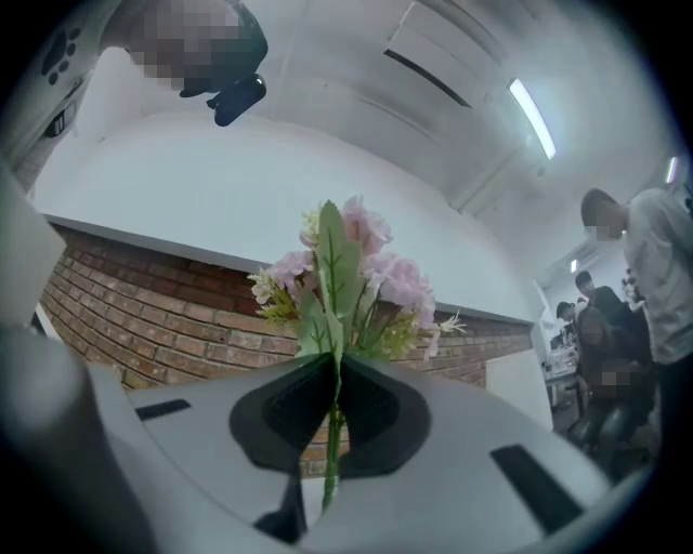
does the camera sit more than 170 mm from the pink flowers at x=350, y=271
No
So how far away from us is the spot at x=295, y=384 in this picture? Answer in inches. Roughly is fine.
Approx. 3 in
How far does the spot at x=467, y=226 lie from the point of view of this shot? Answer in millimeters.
Approx. 1569 mm
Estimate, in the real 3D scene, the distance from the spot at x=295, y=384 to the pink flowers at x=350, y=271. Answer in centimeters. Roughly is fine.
Approx. 7 cm
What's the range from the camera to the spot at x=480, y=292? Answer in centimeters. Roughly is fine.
Approx. 94 cm
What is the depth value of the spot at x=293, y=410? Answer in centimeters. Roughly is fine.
Approx. 6 cm
